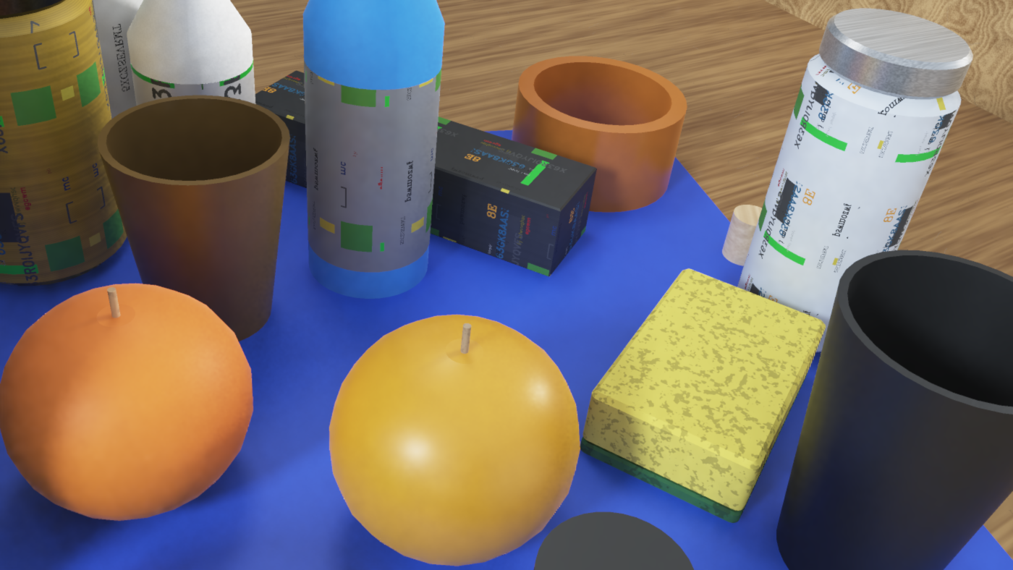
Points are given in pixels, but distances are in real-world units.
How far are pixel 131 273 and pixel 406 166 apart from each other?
138mm

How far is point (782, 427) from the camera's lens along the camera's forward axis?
0.396 meters

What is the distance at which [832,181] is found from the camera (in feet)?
1.252

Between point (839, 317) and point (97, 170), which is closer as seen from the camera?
point (839, 317)

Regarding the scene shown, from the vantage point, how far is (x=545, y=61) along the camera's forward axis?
0.546 metres

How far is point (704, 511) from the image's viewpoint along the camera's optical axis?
355mm

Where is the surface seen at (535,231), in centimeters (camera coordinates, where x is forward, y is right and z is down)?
(45.1, 1.3, -2.5)

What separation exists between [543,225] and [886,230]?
5.88 inches

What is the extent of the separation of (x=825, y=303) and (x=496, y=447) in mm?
196

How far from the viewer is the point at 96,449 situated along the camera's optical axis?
282 mm

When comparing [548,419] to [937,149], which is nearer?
[548,419]

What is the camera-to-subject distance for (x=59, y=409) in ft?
0.924

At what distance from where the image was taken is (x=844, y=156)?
374mm

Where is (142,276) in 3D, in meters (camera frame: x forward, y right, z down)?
(0.383, -0.146, -0.003)

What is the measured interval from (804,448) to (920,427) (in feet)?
0.177

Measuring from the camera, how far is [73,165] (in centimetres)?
39.0

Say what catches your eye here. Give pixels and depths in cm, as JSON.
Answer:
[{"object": "sponge", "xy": [702, 393], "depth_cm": 36.0}, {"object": "cup", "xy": [202, 218], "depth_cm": 35.0}]

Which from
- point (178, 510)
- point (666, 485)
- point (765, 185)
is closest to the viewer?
point (178, 510)
